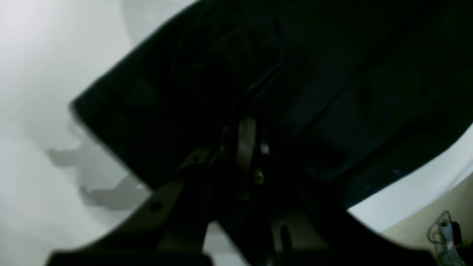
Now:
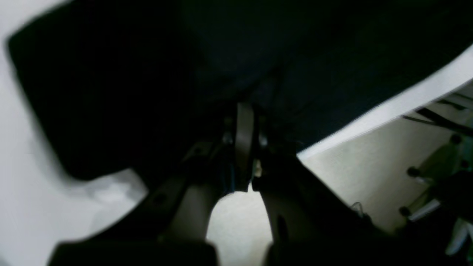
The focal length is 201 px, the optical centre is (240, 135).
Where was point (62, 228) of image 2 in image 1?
out of view
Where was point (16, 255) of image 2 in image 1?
out of view
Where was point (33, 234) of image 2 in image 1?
out of view
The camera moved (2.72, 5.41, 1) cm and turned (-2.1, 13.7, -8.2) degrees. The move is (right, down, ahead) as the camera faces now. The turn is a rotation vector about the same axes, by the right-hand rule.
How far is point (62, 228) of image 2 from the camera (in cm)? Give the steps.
In image 1: out of view, so can't triangulate
Estimated depth ≈ 18.0 cm
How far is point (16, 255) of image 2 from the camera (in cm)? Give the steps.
In image 1: out of view, so can't triangulate
Estimated depth ≈ 18.4 cm
